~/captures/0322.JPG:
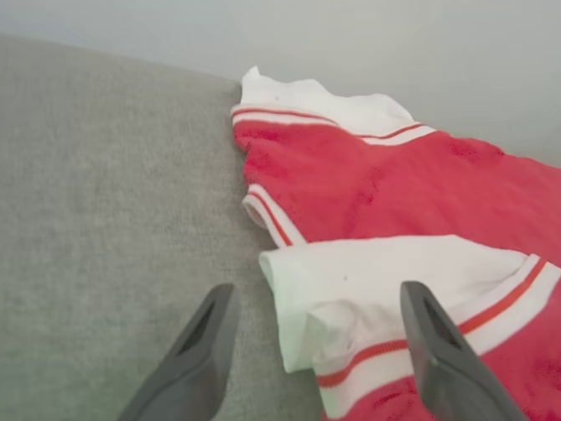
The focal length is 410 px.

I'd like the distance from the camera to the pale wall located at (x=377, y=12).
~409 millimeters
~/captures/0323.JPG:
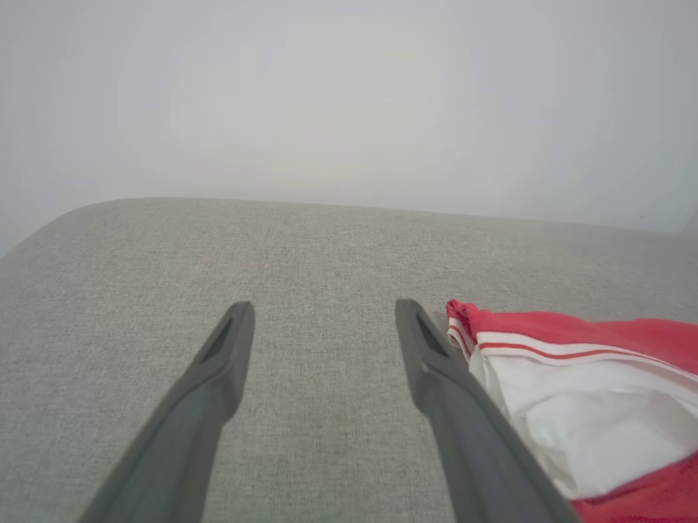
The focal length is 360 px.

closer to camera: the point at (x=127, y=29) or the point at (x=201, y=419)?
the point at (x=201, y=419)
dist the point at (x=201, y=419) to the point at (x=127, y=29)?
~539 millimeters
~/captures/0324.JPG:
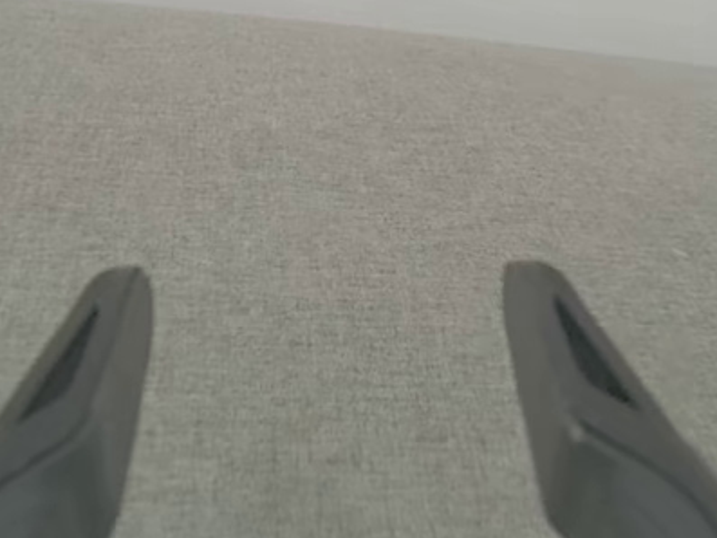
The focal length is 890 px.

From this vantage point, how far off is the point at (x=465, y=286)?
~232 millimeters
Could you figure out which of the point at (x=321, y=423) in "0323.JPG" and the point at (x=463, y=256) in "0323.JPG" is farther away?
the point at (x=463, y=256) in "0323.JPG"
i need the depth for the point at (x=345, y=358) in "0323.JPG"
~216 millimeters
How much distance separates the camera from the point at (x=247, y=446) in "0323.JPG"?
~172 millimeters
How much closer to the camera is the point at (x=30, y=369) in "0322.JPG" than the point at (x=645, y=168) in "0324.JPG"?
156 millimeters
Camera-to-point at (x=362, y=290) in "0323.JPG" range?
~265 millimeters
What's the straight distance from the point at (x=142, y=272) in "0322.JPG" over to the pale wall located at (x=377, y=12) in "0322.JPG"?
~370 millimeters
